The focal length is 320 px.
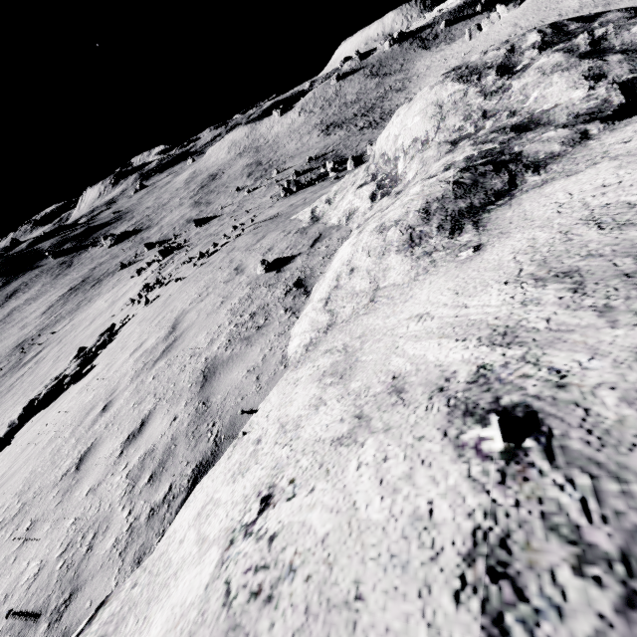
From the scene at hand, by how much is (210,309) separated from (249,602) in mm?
6274

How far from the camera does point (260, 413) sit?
3064 mm

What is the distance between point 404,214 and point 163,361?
4877 mm

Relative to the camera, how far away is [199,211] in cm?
6347

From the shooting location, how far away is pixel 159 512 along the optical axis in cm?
281

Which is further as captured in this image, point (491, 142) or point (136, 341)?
point (136, 341)

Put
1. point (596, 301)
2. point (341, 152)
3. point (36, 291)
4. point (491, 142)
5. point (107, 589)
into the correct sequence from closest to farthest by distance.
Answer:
1. point (596, 301)
2. point (107, 589)
3. point (491, 142)
4. point (341, 152)
5. point (36, 291)

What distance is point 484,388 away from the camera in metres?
1.49

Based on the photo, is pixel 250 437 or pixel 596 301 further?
pixel 250 437

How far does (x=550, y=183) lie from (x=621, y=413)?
2.90 metres

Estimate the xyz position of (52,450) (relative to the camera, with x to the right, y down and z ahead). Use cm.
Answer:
(-459, 227, 549)

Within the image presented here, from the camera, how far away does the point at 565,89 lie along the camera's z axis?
450 cm

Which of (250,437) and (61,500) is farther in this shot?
(61,500)

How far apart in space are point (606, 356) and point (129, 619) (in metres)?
2.92

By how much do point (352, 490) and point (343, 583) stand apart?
13.9 inches

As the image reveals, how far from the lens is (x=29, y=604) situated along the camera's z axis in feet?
9.04

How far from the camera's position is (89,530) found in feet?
10.2

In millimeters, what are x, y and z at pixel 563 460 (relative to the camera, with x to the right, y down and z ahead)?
(816, 472, 1060)

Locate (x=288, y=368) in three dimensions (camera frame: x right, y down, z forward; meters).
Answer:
(-0.34, 0.56, 3.57)

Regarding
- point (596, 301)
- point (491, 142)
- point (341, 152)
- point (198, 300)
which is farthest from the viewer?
point (341, 152)

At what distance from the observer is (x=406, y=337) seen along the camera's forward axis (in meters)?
2.32

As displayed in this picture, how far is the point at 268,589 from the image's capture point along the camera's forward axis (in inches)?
50.1

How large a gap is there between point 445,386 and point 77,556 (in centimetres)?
361
